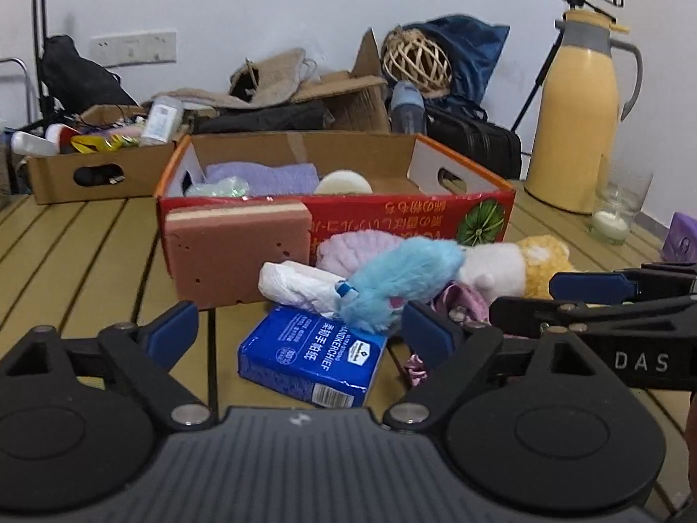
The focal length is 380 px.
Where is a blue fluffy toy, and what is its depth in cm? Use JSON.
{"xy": [413, 271], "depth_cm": 19.2}
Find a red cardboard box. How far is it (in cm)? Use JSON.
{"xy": [471, 206], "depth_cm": 30.8}
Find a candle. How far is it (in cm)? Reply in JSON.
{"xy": [610, 224], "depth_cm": 36.6}
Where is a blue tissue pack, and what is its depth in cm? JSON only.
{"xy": [302, 355], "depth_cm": 18.8}
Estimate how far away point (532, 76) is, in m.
1.112
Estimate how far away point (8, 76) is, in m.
0.793
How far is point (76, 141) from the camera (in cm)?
43.0
